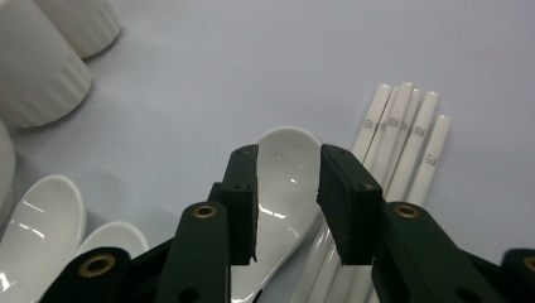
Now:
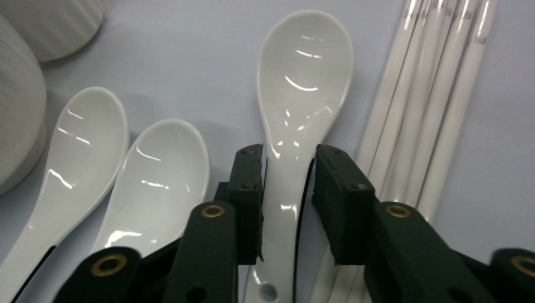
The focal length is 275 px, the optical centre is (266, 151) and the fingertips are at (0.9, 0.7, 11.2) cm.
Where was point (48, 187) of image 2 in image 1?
out of view
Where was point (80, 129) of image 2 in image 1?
[35, 221]
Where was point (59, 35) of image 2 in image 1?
[42, 107]
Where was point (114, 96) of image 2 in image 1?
[74, 187]
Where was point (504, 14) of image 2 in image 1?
[457, 131]
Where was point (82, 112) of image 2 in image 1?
[40, 203]
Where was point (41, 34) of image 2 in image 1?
[23, 107]
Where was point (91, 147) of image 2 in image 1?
[45, 240]
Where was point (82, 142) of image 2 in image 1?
[36, 235]
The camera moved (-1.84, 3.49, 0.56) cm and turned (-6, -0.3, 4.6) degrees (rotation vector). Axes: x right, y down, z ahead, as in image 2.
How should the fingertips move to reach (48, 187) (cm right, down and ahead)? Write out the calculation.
Match in image 1: out of view, so can't triangulate
Depth by eye: about 12.1 cm
Right of the camera = (x - centre x) * depth / focal length = (48 - 266) * 12.1 / 275 = -9.6 cm
Down from the camera = (y - centre y) * depth / focal length = (187 - 151) * 12.1 / 275 = 1.6 cm
From the fingertips = (right, down, depth) - fingertips = (-9.6, 1.6, 12.1) - (0.9, 0.7, 11.2) = (-10.5, 0.9, 0.9) cm
Would the fingertips close on that exact spot? no
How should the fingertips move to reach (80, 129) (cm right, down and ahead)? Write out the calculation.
Match in image 1: (35, 221)
Lens distortion: small
Without the rotation = (35, 221) rotated by (6, 0.3, -4.6) degrees = (48, 208)
Disparity in y = 208 - 129 = 79 px
Pixels from centre = 208 - 151 = 57 px
Depth = (focal length * move down - pixels from centre * move ahead) / disparity = (275 * 3.49 - 57 * 0.56) / 79 = (959.75 - 31.92) / 79 = 927.83 / 79 = 11.7 cm
Right of the camera = (x - centre x) * depth / focal length = (80 - 266) * 11.7 / 275 = -7.9 cm
Down from the camera = (y - centre y) * depth / focal length = (129 - 151) * 11.7 / 275 = -0.9 cm
From the fingertips = (right, down, depth) - fingertips = (-7.9, -0.9, 11.7) - (0.9, 0.7, 11.2) = (-8.8, -1.6, 0.5) cm
Would the fingertips close on that exact spot? no
